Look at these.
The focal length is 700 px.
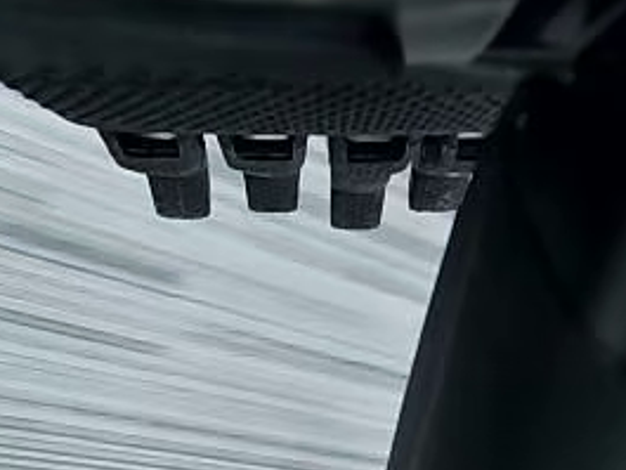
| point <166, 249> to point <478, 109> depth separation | 64.7 centimeters |
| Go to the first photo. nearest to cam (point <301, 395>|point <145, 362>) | point <145, 362> |
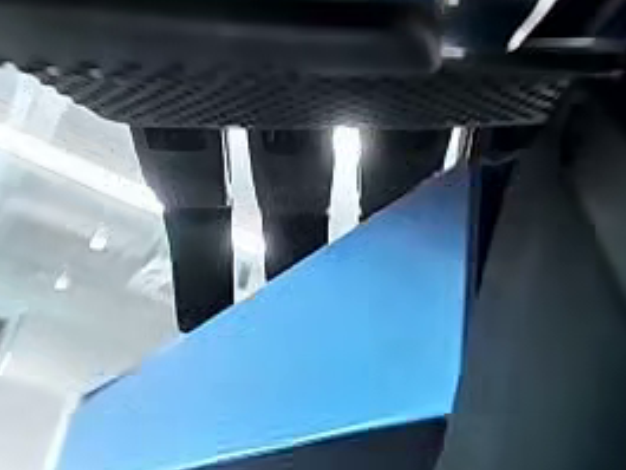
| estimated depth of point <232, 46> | 6.3 centimeters |
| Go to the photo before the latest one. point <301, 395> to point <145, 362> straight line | 19.6 centimeters |
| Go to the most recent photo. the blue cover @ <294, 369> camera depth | 8.6 centimeters |
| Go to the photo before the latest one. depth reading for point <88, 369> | 65.1 centimeters |
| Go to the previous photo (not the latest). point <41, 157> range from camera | 65.0 centimeters |
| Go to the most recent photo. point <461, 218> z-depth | 8.0 centimeters |
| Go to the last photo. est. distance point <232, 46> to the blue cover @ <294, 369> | 4.0 centimeters |
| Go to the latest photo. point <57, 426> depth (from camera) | 12.0 centimeters |
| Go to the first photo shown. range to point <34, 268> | 63.2 centimeters |
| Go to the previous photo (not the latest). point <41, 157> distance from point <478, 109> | 63.9 centimeters |
